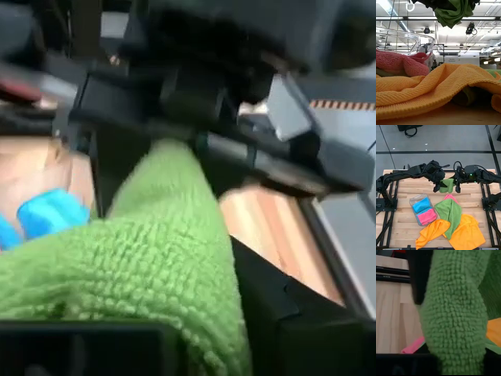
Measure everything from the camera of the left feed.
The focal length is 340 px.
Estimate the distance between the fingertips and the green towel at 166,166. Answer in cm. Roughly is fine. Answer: ~3 centimeters.
